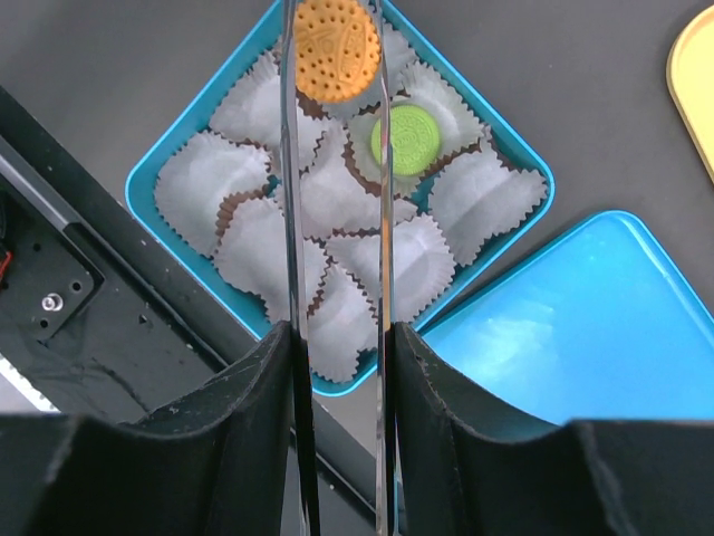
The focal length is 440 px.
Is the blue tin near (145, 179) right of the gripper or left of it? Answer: left
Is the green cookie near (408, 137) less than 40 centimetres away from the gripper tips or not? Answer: yes
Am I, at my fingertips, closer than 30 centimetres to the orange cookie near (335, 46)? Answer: yes
